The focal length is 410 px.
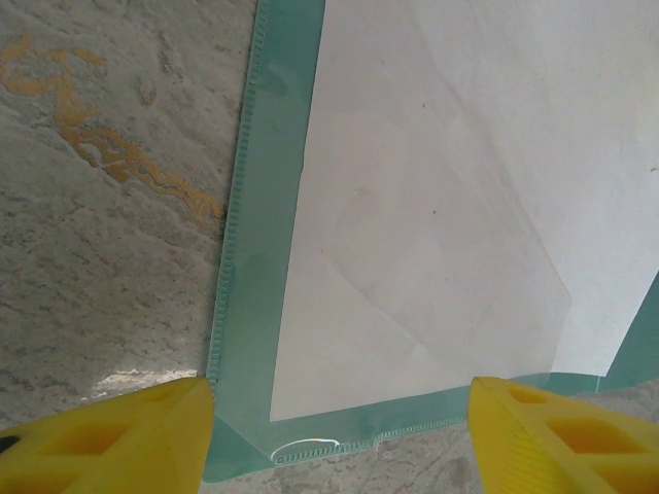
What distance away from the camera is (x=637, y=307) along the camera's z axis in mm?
282

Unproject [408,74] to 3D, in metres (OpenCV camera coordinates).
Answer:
(0.026, -0.061, 0.143)

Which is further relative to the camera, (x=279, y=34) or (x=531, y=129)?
(x=531, y=129)

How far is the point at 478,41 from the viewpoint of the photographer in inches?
6.22

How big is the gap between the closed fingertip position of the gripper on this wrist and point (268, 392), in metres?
0.050

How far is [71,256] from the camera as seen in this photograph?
0.099m

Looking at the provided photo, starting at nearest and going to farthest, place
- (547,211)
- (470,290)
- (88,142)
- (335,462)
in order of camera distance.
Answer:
1. (88,142)
2. (335,462)
3. (470,290)
4. (547,211)

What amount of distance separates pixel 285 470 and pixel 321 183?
10.4 cm

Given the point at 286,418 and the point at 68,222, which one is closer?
the point at 68,222

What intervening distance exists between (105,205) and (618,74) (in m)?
0.254

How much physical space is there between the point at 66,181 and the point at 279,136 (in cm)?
5.7

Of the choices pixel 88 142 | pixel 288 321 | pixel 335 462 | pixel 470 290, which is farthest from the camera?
pixel 470 290

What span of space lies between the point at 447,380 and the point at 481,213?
0.252 ft

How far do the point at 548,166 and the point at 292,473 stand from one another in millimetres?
179

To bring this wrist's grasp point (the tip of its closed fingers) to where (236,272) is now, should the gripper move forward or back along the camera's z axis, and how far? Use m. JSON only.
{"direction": "forward", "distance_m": 0.029}

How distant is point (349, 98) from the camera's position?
132mm

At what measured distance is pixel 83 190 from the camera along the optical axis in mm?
98

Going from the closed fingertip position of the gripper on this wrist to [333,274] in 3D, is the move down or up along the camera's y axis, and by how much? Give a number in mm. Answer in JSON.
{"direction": "up", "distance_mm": 26}

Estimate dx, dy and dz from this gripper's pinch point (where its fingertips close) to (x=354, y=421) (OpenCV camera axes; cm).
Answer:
(0.7, 3.3, 6.5)

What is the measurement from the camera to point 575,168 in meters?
0.209

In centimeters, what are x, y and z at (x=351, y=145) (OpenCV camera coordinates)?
(0.6, -3.4, 13.6)

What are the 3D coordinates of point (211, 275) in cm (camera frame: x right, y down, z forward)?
(-3.6, 0.8, 11.8)

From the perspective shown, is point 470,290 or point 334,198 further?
point 470,290

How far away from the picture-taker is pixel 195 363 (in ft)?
0.394

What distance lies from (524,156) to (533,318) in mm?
86

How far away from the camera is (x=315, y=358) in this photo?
14.3cm

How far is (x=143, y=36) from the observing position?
0.100 meters
